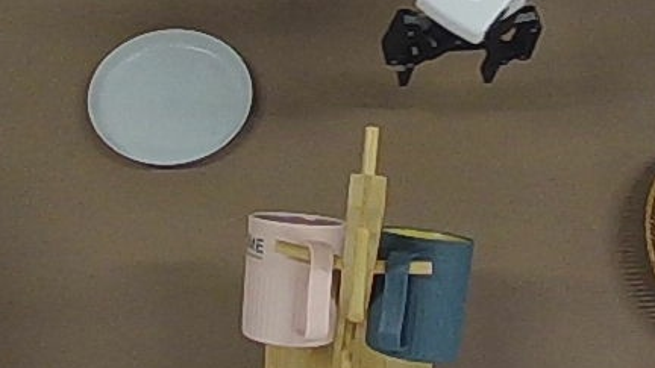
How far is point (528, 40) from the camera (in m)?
0.92
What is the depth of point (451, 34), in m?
0.89
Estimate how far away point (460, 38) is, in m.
0.89
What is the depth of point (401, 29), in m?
0.88
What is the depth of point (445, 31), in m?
0.89
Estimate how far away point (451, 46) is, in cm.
89.3
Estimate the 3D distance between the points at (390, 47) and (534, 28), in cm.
14.1
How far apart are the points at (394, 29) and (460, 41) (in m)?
0.06
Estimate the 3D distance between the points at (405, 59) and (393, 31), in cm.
3.6
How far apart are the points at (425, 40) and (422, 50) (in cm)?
1.3
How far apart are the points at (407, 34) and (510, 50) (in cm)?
13.0
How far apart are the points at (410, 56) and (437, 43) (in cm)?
3.2
